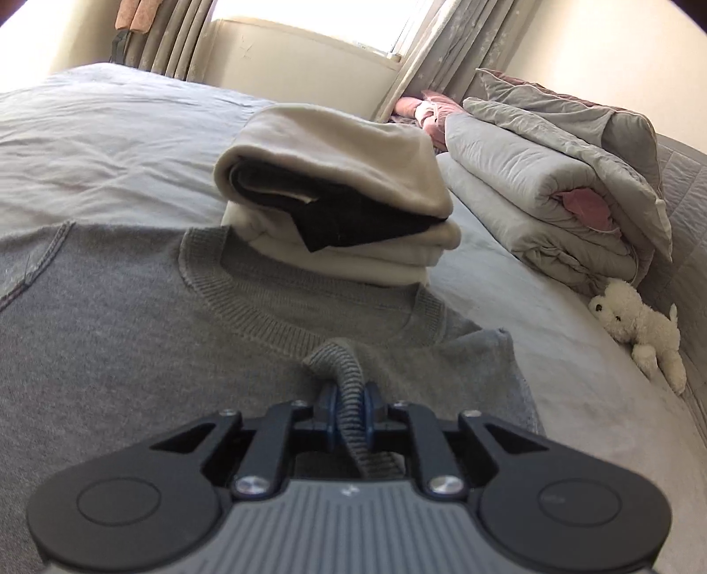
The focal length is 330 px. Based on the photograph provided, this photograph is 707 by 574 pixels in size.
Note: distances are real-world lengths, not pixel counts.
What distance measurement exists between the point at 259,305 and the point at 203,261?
51 mm

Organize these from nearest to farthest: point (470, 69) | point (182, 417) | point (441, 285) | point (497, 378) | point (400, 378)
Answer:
point (182, 417) < point (400, 378) < point (497, 378) < point (441, 285) < point (470, 69)

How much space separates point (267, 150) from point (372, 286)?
129mm

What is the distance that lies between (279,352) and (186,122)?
53.0 cm

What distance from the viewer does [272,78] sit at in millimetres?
1755

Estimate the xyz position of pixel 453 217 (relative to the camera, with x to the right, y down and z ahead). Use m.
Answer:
(0.195, -0.175, 0.578)

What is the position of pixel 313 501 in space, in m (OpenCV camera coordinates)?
(-0.007, 0.036, 0.056)

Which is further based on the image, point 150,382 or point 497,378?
point 497,378

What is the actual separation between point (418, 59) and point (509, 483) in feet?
7.449

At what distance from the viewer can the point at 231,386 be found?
14.0cm

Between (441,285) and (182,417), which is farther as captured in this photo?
(441,285)

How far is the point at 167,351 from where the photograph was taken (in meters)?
0.137

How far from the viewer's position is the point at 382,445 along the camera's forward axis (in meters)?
0.099

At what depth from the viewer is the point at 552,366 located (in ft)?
0.968

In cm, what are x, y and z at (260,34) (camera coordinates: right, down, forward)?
(-58.1, -182.0, 154.4)

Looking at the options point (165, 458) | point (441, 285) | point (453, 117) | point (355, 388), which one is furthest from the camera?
point (453, 117)

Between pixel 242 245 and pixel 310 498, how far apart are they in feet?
0.645

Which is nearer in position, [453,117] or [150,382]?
[150,382]

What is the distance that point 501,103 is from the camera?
750 millimetres

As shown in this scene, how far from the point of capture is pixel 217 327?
16.2 centimetres

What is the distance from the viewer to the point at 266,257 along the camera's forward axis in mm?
230

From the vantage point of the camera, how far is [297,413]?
101mm

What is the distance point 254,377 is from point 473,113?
1.026 metres
